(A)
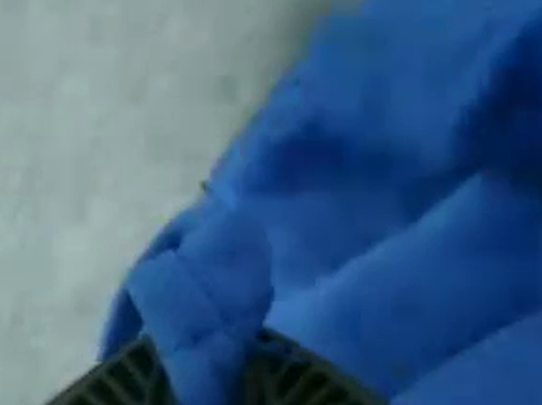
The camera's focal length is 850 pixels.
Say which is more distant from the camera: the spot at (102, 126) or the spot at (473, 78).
The spot at (102, 126)
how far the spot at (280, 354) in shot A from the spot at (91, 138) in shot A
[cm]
Roughly 15.7 centimeters
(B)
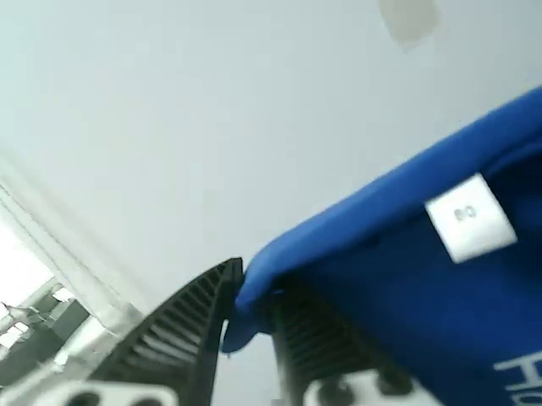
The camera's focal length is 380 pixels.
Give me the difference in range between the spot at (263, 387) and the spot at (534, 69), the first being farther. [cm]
Roughly 21.0 centimeters
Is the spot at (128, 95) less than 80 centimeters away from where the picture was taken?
Yep
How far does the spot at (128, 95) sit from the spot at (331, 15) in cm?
Roughly 28.2 centimeters
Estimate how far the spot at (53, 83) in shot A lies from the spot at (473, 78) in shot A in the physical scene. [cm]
Roughly 12.7 centimeters
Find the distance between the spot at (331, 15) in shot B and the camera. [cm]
Roughly 45.2 centimeters
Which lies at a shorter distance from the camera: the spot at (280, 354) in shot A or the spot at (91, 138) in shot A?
The spot at (280, 354) in shot A
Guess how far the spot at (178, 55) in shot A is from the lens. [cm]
Roughly 25.9 centimeters
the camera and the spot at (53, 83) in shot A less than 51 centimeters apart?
Yep
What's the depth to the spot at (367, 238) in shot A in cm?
Roughly 23.5 centimeters
